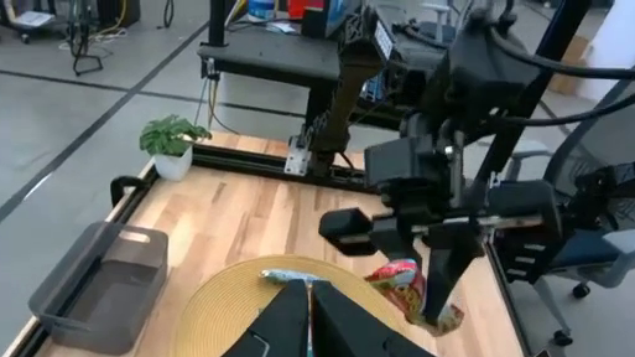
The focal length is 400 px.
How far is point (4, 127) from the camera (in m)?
2.324
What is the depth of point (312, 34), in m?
1.392
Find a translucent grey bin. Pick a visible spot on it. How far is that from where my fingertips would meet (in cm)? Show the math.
Where the fingertips would meet: pixel (309, 297), depth ≈ 11.0 cm
Translucent grey bin: pixel (93, 298), depth ≈ 61.3 cm
Forward = object depth − fingertip depth = 61.3 − 11.0 = 50.3 cm
Right of the fingertips ≈ -28.4 cm
Down from the fingertips ≈ 9.0 cm
Distance = √(forward² + right² + down²) = √(50.3² + (-28.4)² + 9.0²) = 58.5 cm
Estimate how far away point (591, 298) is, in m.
1.699
